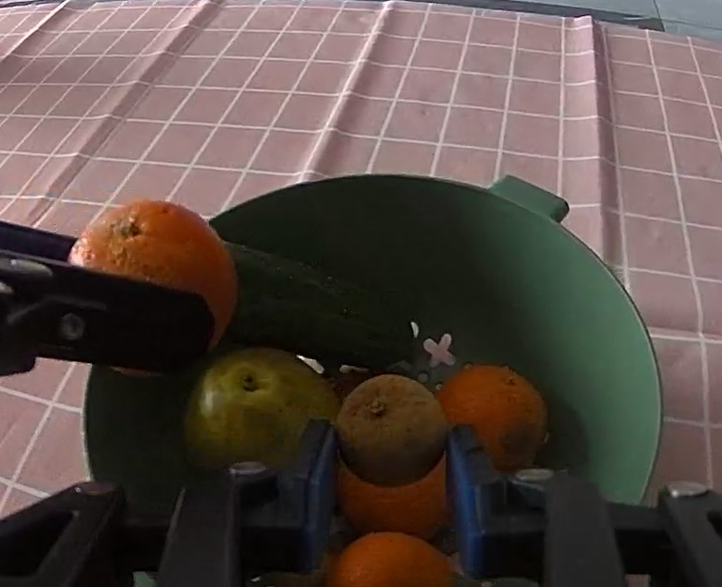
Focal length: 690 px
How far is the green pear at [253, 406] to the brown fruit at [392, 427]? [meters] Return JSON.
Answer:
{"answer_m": 0.108}
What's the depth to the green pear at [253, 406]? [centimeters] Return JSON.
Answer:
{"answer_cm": 23.5}
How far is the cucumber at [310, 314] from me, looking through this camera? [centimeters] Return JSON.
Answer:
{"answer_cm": 27.0}
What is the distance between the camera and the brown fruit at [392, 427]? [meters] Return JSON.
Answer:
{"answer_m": 0.136}
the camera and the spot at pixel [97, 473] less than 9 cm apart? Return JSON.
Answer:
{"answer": false}
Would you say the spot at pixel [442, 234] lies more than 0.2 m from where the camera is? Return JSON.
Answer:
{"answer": true}
